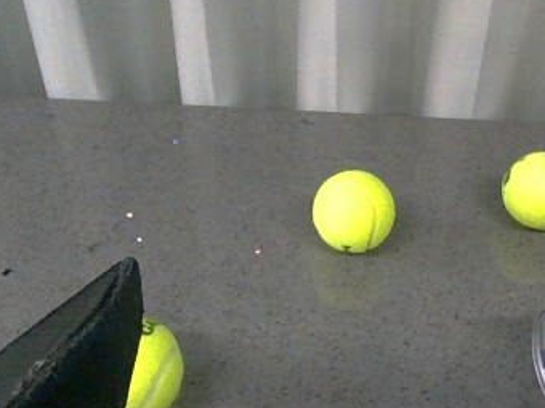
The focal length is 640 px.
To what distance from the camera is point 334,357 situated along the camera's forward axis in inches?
17.57

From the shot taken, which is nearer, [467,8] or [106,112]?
[467,8]

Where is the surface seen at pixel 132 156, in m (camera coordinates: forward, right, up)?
(0.658, -0.139, 0.049)

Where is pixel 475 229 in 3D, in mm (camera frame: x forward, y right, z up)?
(556, 180, -23)

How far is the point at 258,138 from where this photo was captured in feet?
2.261

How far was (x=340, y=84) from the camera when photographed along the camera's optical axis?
2.315 ft

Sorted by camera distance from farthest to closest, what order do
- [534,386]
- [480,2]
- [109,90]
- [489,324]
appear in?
[109,90], [480,2], [489,324], [534,386]

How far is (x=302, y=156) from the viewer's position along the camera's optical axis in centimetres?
65.8

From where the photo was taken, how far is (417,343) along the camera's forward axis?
456mm

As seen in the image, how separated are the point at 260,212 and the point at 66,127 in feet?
0.858

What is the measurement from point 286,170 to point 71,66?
292 mm

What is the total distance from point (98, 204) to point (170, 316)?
161 mm

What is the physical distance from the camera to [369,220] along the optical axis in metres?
0.501

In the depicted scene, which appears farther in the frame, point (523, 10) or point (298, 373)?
point (523, 10)

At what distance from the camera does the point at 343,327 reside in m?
0.468

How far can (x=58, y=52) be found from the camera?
0.731 m

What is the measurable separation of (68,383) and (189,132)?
0.628 meters

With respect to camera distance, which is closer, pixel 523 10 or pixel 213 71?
pixel 523 10

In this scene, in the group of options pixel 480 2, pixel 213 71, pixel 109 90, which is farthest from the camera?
pixel 109 90

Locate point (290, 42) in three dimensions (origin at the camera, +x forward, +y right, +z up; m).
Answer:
(0.699, 0.021, 0.179)

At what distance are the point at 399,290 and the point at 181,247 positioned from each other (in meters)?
0.182

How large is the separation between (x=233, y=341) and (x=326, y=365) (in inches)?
2.65

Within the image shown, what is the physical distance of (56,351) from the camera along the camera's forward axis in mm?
81
